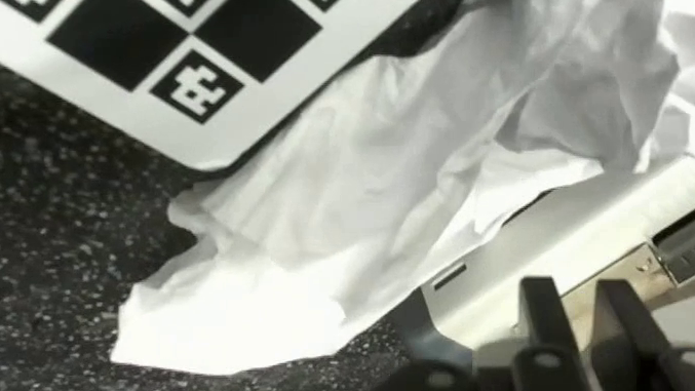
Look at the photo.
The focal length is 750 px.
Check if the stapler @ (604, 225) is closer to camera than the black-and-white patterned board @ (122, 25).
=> no
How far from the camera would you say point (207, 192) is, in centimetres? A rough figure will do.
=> around 22 centimetres
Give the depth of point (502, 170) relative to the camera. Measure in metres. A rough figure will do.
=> around 0.21 metres
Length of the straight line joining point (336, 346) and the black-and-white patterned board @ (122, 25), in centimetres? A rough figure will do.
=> around 13 centimetres
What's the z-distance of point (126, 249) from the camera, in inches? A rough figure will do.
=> around 9 inches
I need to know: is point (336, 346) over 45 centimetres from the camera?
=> no
